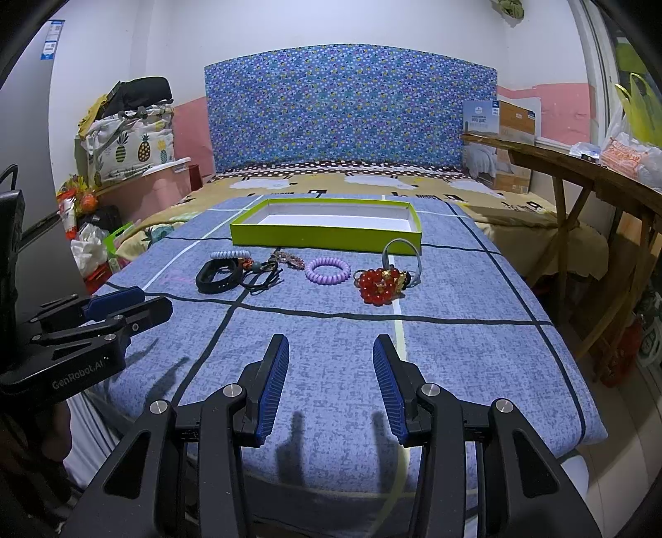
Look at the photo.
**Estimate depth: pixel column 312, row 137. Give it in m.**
The camera sees pixel column 312, row 137 at a depth of 1.426 m.

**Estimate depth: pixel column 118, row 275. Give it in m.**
The camera sees pixel column 118, row 275 at a depth of 0.297 m.

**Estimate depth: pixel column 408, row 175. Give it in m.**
The camera sees pixel column 408, row 175 at a depth of 1.290 m.

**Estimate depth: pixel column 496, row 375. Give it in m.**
The camera sees pixel column 496, row 375 at a depth of 0.158 m.

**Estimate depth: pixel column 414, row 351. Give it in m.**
The camera sees pixel column 414, row 351 at a depth of 0.187 m.

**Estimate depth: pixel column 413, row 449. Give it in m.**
The camera sees pixel column 413, row 449 at a depth of 0.121 m.

